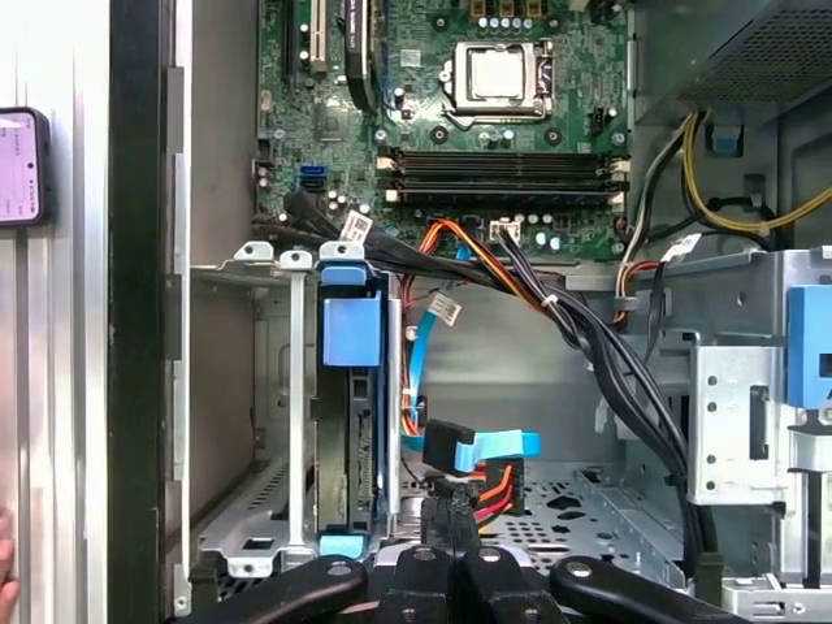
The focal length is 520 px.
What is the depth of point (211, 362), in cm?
27.2
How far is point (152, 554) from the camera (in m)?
0.182
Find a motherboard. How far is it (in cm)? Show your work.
Position in the image: (475, 113)
Opposite edges: (259, 131), (627, 131)
Size in the image = 627 - 259 = 368 px
True size ≈ 24.3 cm
Depth = focal length · true size / size in the image = 520 · 24.3 / 368 = 34.3 cm
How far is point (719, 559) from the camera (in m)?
0.189
